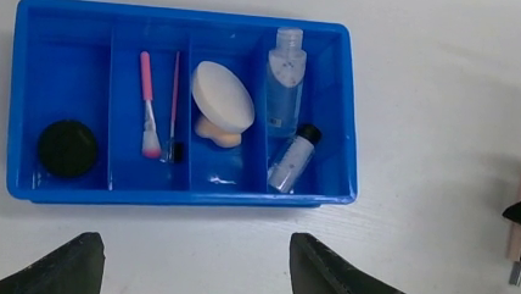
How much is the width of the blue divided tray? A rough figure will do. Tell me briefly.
Roughly 20 cm.

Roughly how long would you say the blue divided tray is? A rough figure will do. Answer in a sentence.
It measures roughly 35 cm.

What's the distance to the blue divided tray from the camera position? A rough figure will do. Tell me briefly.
54 cm or so.

